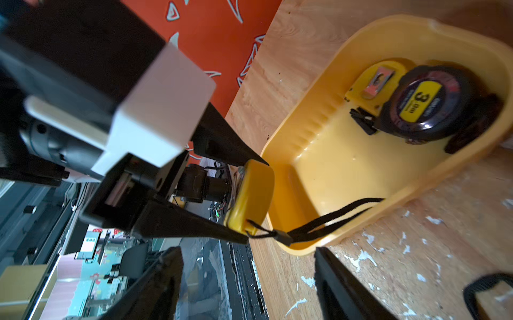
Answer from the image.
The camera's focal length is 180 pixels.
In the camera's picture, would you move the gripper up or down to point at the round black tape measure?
up
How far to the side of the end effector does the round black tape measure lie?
right by 0.151 meters
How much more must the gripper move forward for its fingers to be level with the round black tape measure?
0.094 meters
